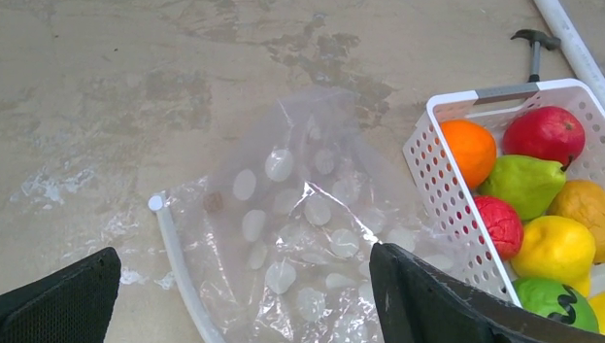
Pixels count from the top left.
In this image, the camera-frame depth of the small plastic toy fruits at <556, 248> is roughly 413 millimetres.
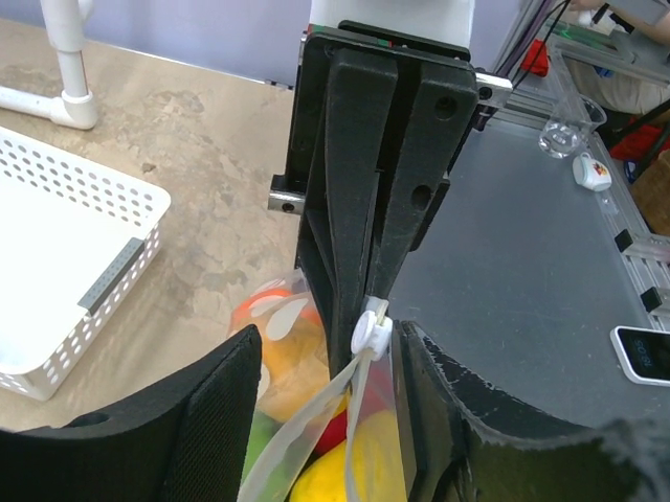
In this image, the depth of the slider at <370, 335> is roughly 153 millimetres.
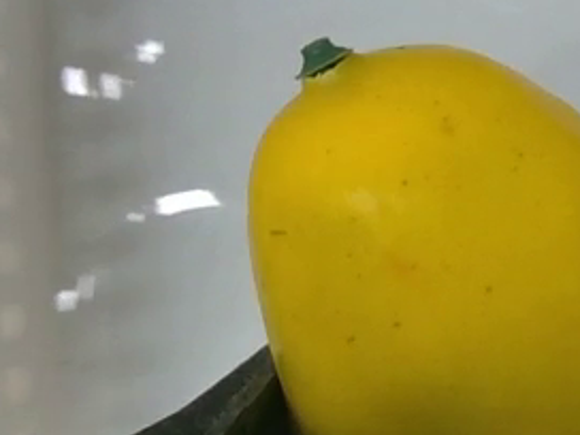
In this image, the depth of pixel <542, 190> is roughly 104 millimetres.
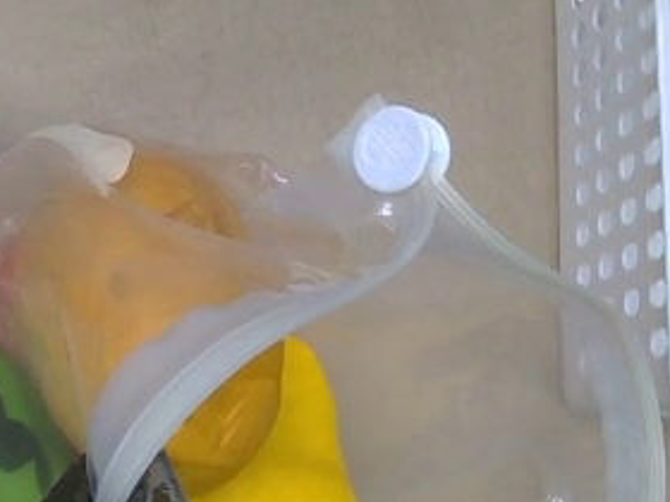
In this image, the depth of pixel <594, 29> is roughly 373 millimetres.
